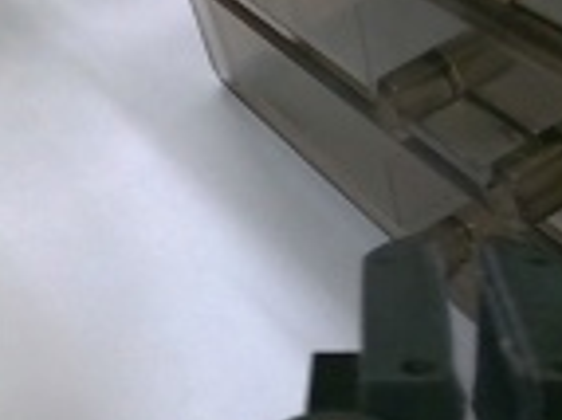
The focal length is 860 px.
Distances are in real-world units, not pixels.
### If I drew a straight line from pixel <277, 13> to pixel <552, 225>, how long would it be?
About 0.090m apart.

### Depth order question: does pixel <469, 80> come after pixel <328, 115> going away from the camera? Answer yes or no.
no

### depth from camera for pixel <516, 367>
Its depth is about 0.075m.

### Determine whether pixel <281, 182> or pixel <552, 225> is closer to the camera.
The nearer one is pixel <552, 225>.

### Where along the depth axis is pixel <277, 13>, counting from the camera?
Estimated at 0.175m.

